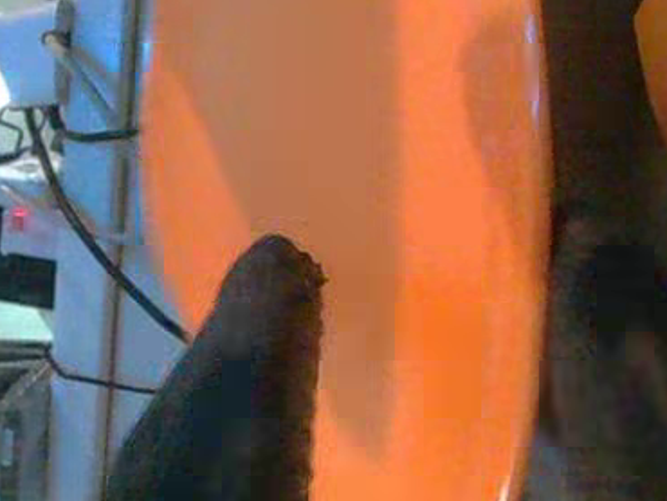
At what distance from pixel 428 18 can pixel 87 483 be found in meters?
0.531

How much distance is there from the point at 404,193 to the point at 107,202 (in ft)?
1.349

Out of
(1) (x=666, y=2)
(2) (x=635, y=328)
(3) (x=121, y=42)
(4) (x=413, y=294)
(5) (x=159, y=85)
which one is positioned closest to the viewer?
(2) (x=635, y=328)

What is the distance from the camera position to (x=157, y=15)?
10.06 inches

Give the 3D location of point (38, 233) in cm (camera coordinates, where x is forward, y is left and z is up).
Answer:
(57.1, 22.8, 1.3)

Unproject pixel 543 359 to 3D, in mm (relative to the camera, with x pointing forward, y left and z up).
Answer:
(88, -26, -13)

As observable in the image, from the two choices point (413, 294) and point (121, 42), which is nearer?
point (413, 294)

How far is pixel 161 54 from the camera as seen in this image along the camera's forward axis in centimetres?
26.1

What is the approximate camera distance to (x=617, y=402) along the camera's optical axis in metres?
0.069

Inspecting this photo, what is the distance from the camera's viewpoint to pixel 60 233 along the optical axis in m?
0.514

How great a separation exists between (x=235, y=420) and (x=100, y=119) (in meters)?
0.465

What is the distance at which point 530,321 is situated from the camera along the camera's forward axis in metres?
0.089

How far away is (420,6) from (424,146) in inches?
1.02

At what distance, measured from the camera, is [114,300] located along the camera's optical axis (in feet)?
1.748

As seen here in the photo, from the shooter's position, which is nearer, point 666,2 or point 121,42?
point 666,2

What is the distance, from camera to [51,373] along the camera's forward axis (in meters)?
0.543

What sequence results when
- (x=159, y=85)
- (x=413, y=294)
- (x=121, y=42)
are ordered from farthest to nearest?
(x=121, y=42) > (x=159, y=85) > (x=413, y=294)

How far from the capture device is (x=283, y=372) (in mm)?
76

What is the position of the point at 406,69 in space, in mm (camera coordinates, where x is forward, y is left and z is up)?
(139, -14, 35)

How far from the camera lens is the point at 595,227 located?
8.4 centimetres
